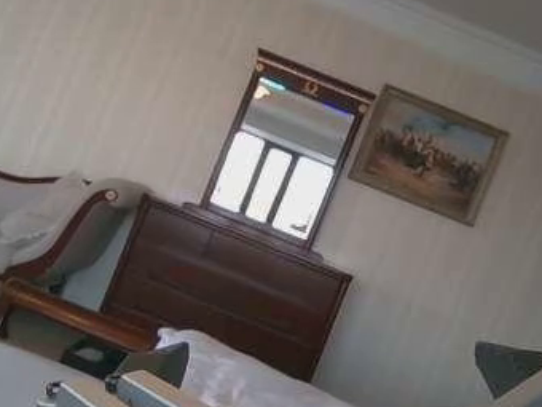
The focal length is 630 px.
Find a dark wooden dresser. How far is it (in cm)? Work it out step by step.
Location: (192, 270)
Opposite edges: (124, 250), (328, 331)
Size in the image = sqrt((328 - 124)^2 + (331 - 250)^2) = 219 px
Real size: about 112.3 cm
Distance from the camera = focal length * real size / size in the image = 630 * 112.3 / 219 = 323.1 cm
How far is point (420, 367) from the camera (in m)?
3.70
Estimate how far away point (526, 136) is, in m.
3.73
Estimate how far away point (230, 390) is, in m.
1.45
